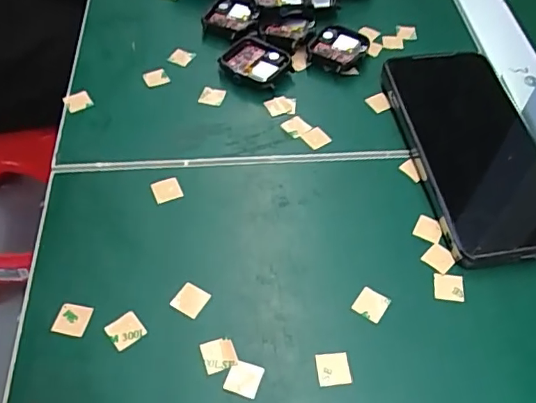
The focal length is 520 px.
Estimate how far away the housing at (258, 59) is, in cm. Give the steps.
Endpoints: (227, 49), (281, 77)
Actual size ≈ 4.3 cm
Apparent size = √((281 − 227)² + (77 − 49)²) = 61 px
Depth = focal length × actual size ÷ apparent size = 520 × 4.3 ÷ 61 = 36.7 cm
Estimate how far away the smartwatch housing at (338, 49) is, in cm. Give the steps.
Endpoints: (313, 37), (360, 60)
Actual size ≈ 3.9 cm
Apparent size = √((360 − 313)² + (60 − 37)²) = 52 px
Depth = focal length × actual size ÷ apparent size = 520 × 3.9 ÷ 52 = 39.0 cm
